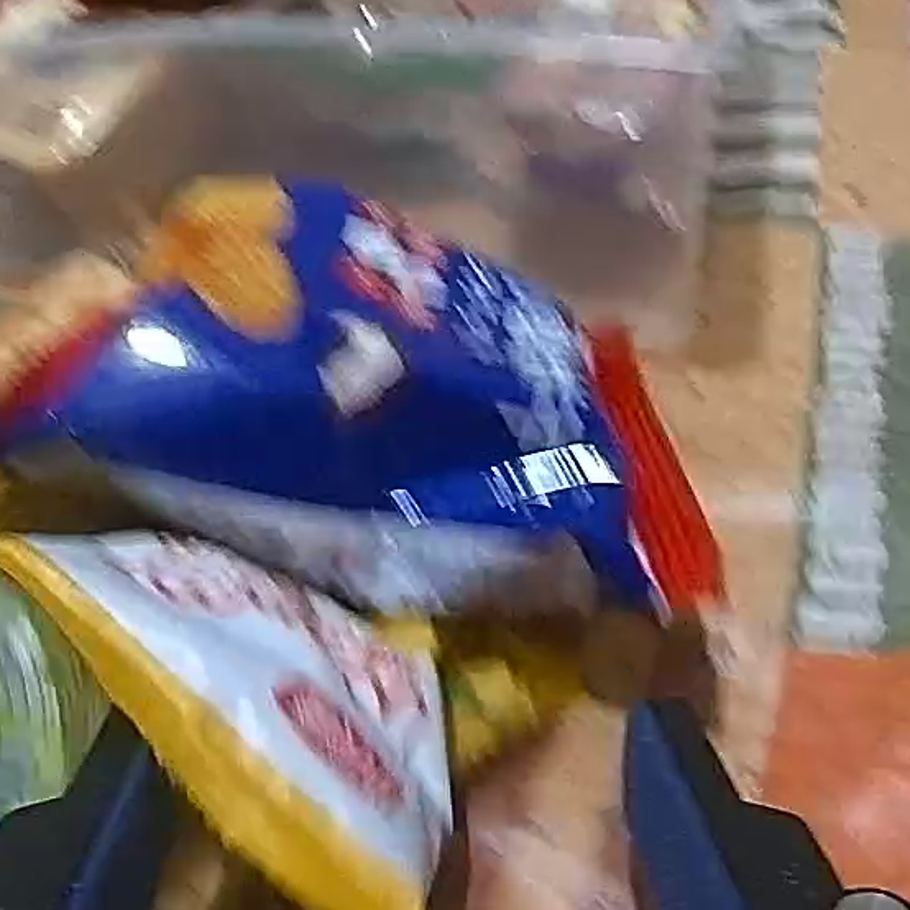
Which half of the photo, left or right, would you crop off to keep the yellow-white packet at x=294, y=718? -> Right
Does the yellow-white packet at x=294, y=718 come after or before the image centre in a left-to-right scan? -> Before
